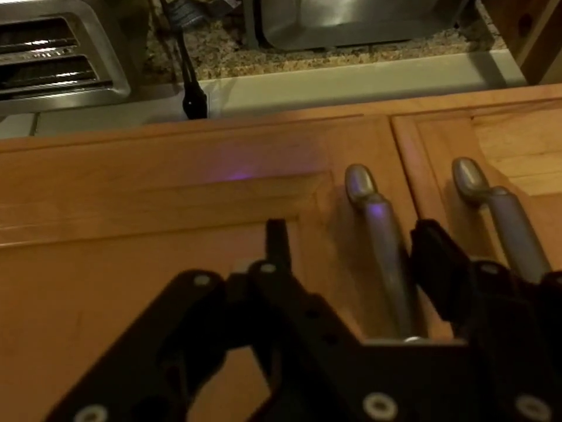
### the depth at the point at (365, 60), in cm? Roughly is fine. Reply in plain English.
The camera is separated from the point at (365, 60) by 71 cm.

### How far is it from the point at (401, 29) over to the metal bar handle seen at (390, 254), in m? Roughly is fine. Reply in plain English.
The metal bar handle seen at (390, 254) lies at a distance from the point at (401, 29) of about 0.52 m.

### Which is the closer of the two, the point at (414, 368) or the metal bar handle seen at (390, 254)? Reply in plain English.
Between the point at (414, 368) and the metal bar handle seen at (390, 254), the lens is nearest to the point at (414, 368).

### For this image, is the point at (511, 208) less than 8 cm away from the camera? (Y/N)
N

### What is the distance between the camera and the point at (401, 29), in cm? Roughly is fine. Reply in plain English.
Along the camera's viewing axis, the point at (401, 29) is 61 cm out.

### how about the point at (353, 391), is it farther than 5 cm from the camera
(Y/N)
Y

